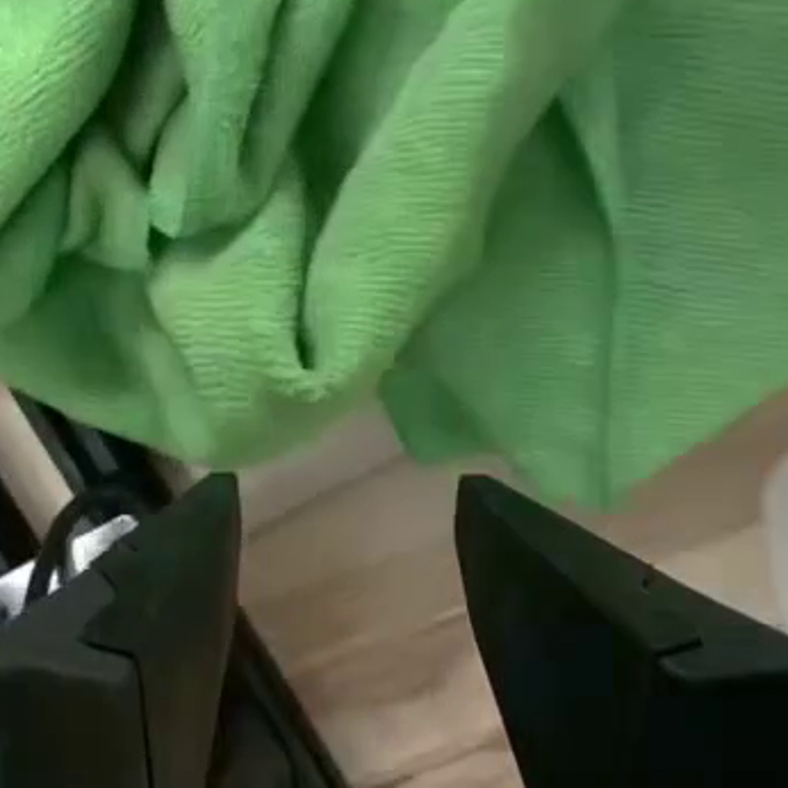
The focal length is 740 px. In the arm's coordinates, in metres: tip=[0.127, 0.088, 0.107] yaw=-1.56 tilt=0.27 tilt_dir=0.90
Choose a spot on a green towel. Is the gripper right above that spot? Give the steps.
Green towel: pixel (536, 199)
Where the gripper would land: (402, 390)
Offset right in the picture ≈ 0.032 m
Offset up in the picture ≈ 0.051 m
Picture right, in the arm's axes = (cos(yaw), sin(yaw)) = (cos(-1.56), sin(-1.56)) = (0.011, -1.000)
Picture up, in the arm's axes = (-sin(yaw), cos(yaw)) = (1.000, 0.011)
Move = offset right · picture right + offset up · picture up = 0.032 · (0.011, -1.000) + 0.051 · (1.000, 0.011) = (0.051, -0.031) m
Target = tip + move = (0.127, 0.088) + (0.051, -0.031) = (0.178, 0.057) m
Length of the move = √(0.051² + (-0.031)²) = 0.060 m
Lined up (within 0.02 m)? 0.060 ≥ 0.02, so no
